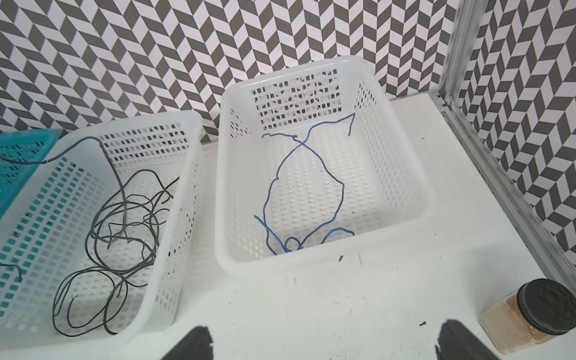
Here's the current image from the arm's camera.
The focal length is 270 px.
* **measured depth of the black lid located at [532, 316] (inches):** 9
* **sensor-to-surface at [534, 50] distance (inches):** 14
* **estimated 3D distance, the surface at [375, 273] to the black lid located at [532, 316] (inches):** 7
